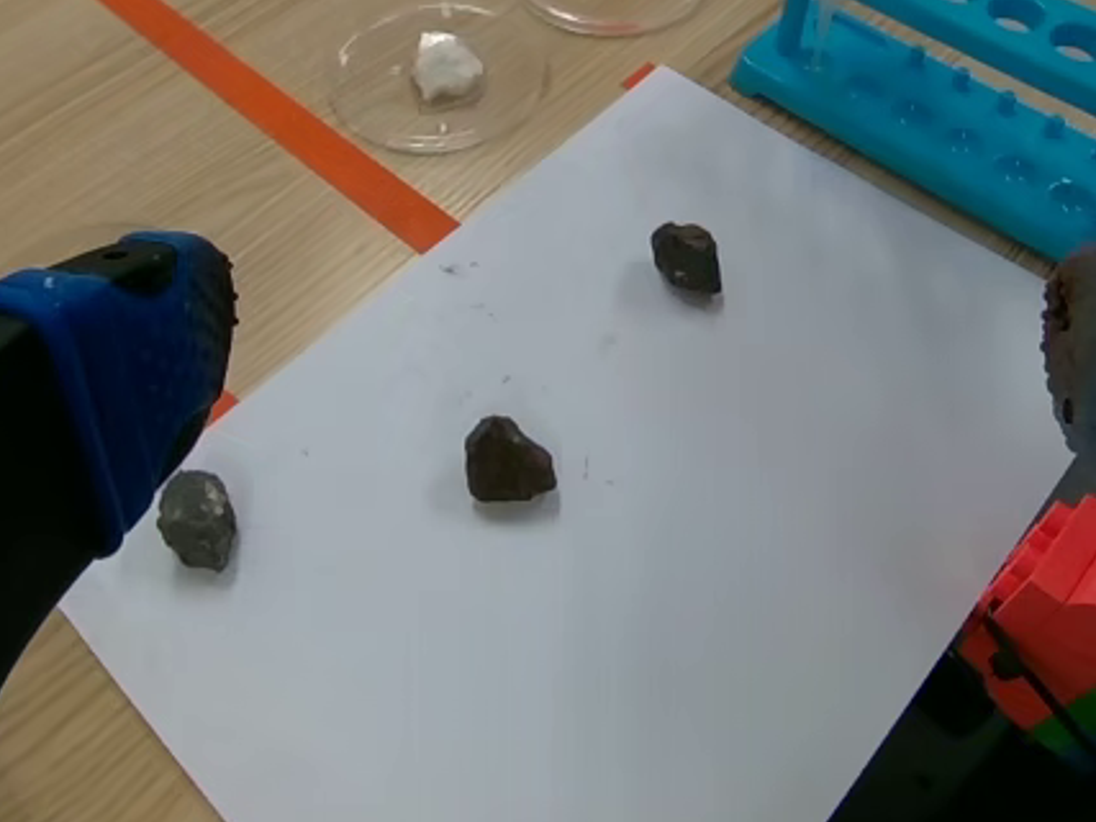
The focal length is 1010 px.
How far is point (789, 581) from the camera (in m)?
0.291
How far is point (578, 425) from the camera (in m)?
0.322
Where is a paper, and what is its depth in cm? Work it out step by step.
Pixel: (799, 417)
Edge pixels: (401, 270), (839, 801)
Size in pixels = √((839 - 401)² + (801 - 270)²) = 688 px
True size ≈ 21.3 cm
Depth = focal length · true size / size in pixels = 1010 · 21.3 / 688 = 31.3 cm
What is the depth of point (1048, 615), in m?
0.261
